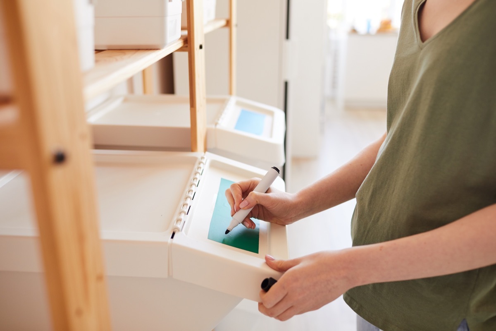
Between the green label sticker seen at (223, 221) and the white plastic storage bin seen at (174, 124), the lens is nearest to the green label sticker.
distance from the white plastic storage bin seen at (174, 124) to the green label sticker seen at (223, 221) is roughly 16.7 inches
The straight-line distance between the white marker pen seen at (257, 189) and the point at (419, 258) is 12.4 inches.
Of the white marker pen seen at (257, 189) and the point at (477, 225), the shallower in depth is the point at (477, 225).
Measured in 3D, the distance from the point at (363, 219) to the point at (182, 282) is 11.8 inches.
